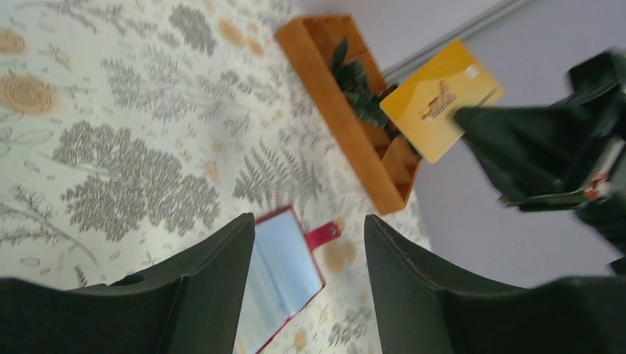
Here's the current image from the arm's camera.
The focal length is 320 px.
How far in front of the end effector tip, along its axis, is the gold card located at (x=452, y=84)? around 4.5 in
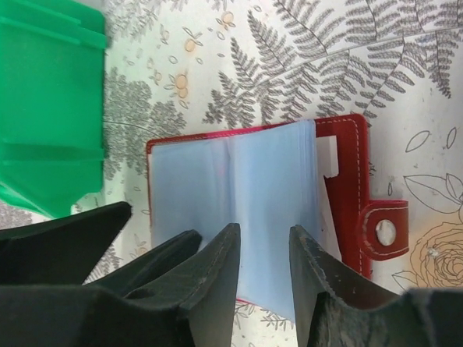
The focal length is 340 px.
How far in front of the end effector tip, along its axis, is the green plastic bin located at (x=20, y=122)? around 3.8 in
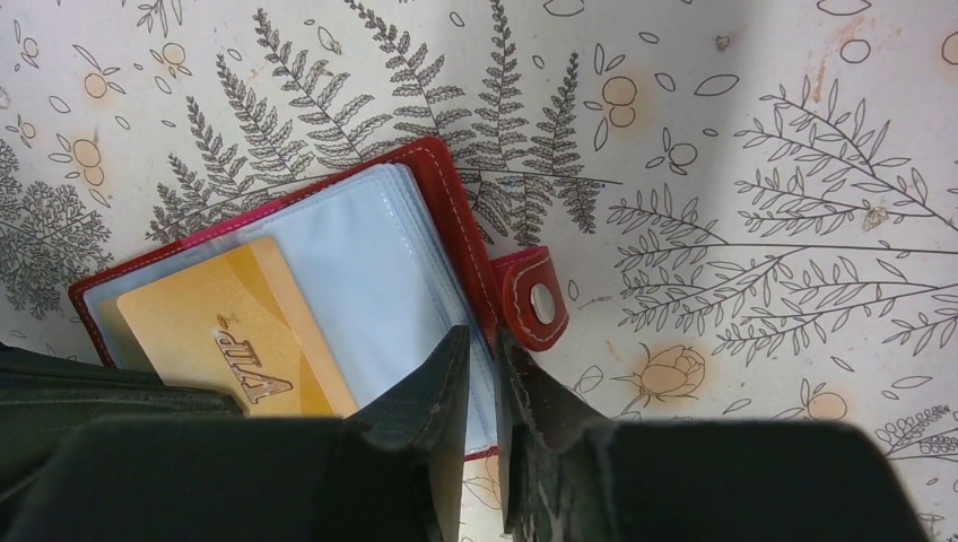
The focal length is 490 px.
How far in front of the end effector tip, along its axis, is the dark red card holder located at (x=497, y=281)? around 0.5 in
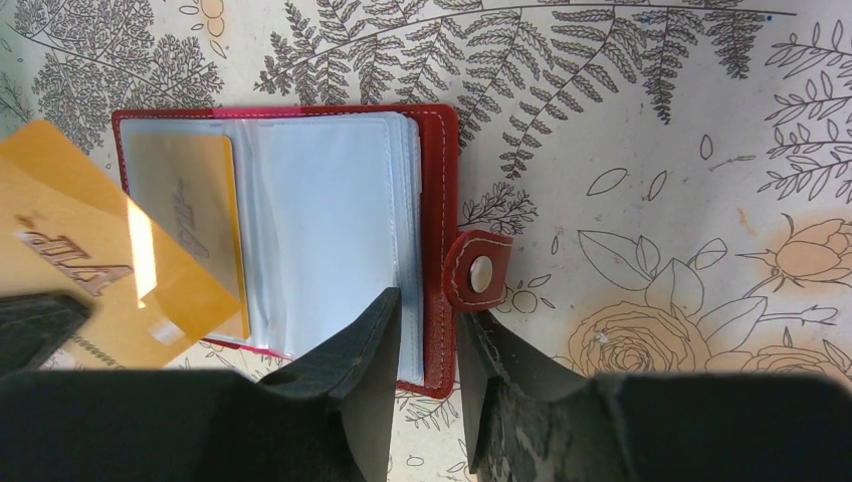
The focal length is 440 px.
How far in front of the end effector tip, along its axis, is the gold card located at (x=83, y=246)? around 0.3 in
